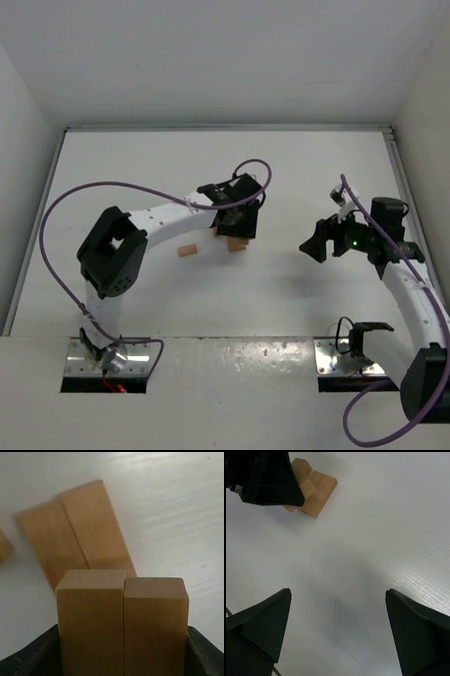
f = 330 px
camera to the point at 129,525 distance pls
No need to be exact.
About 20 cm from the camera.
If you measured straight from the point at 110,550 to the point at 129,525 with a ruler, what would you get? No need to be exact.
I get 2 cm.
Now determine: the point at 110,550 or the point at 222,622, which is farther from the camera?
The farther one is the point at 222,622.
